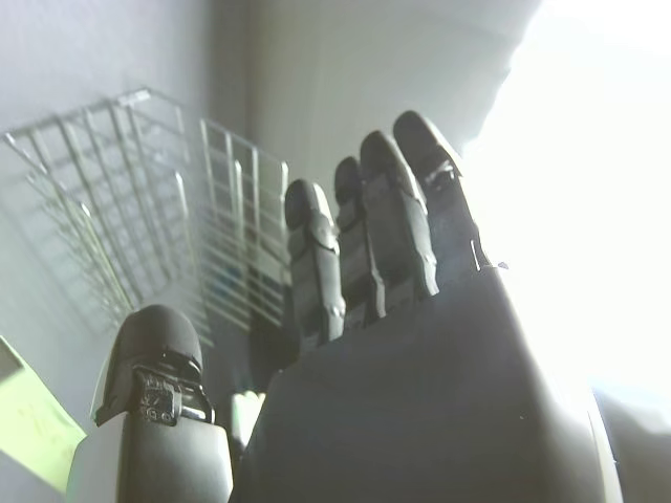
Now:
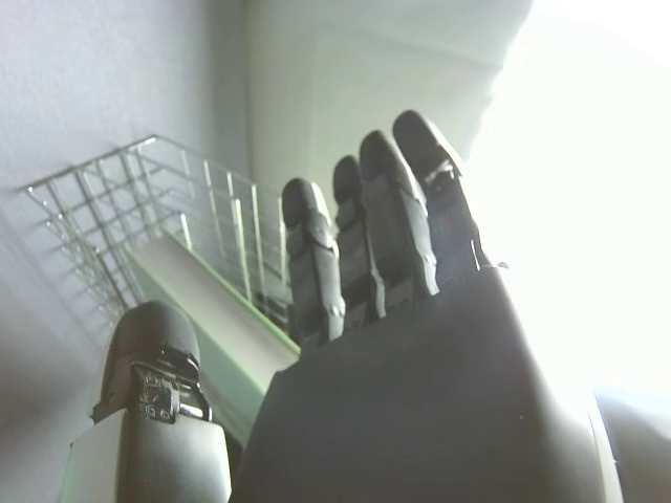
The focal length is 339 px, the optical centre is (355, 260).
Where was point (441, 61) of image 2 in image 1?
[458, 27]
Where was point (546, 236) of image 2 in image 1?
[550, 220]
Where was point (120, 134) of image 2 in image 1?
[109, 83]
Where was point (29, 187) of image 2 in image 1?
[8, 133]
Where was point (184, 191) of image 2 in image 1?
[177, 152]
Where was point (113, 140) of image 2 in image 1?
[102, 89]
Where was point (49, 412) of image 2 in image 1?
hidden
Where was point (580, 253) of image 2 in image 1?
[582, 238]
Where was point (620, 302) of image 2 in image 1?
[616, 290]
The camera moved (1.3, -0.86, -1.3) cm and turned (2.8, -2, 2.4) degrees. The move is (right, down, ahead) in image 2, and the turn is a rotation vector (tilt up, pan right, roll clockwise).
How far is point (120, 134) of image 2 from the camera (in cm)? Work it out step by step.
In image 1: (109, 83)
Lens distortion: small
Corrected for the turn = (109, 83) rotated by (-2.8, 2, -2.4) degrees = (125, 117)
Disparity in y = 117 - 134 = -17 px
Pixels from centre = 117 - 260 = -143 px
Depth = (focal length * move down - pixels from centre * move ahead) / disparity = (339 * (-0.86) - (-143) * (-1.3)) / (-17) = (-291.54 - 185.9) / (-17) = -477.44 / (-17) = 28.1 cm
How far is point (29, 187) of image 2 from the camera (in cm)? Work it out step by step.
In image 1: (8, 133)
Lens distortion: too large to triangulate
Depth: about 24.0 cm
